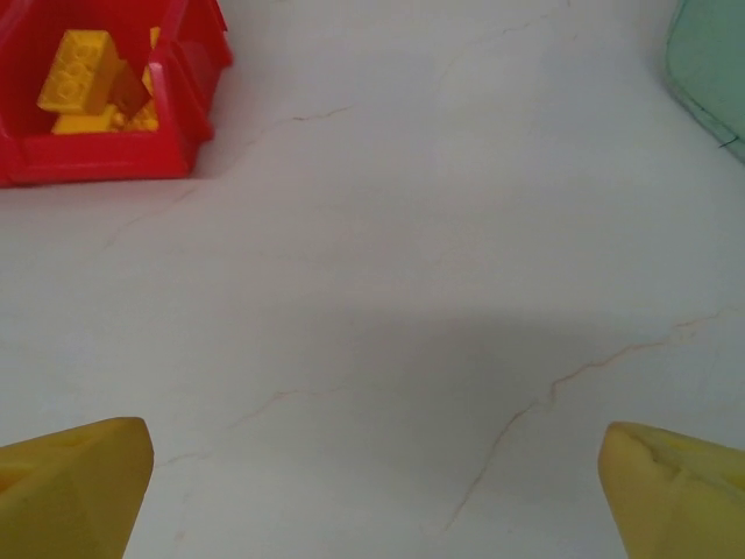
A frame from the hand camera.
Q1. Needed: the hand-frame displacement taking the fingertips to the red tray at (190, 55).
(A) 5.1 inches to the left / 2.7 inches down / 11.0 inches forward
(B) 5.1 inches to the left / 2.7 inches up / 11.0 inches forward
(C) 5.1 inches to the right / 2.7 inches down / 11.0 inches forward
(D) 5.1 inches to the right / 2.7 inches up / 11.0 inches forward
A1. B

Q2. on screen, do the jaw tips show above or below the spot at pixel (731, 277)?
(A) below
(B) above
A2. A

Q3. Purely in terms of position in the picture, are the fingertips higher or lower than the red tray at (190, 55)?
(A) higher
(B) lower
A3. B

